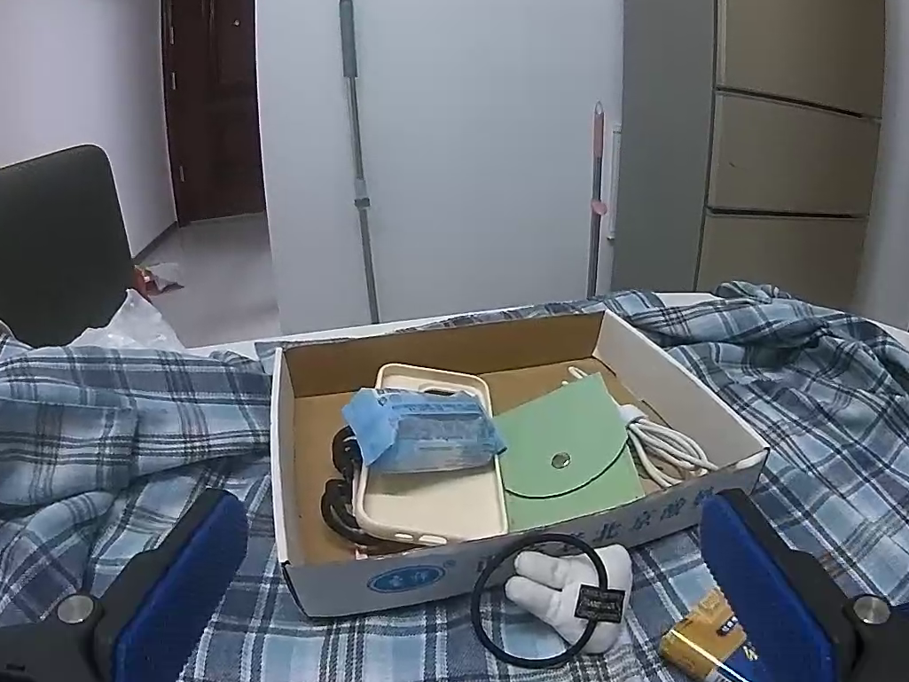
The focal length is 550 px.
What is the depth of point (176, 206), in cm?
364.9
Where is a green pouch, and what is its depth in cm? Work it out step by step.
Position in the image: (566, 466)
Endpoints: (500, 470), (626, 434)
Apparent span = sqrt((626 - 500)^2 + (470 - 434)^2) = 131 px
Real span ≈ 6.9 cm
Depth = focal length * real span / apparent span = 550 * 6.9 / 131 = 29.0 cm
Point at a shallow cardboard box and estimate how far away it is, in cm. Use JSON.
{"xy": [521, 357], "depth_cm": 39.5}
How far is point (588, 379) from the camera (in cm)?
30.7
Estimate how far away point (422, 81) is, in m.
1.254
